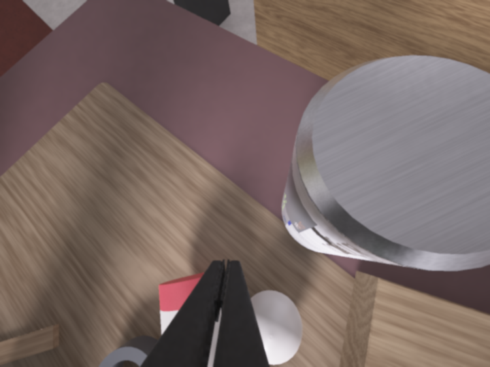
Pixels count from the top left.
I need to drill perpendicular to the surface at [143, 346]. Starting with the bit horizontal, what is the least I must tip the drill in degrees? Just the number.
0
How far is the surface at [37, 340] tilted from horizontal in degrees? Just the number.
0
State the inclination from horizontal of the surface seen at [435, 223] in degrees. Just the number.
0
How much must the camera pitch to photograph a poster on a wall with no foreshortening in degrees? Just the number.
72
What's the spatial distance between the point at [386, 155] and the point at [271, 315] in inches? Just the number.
4
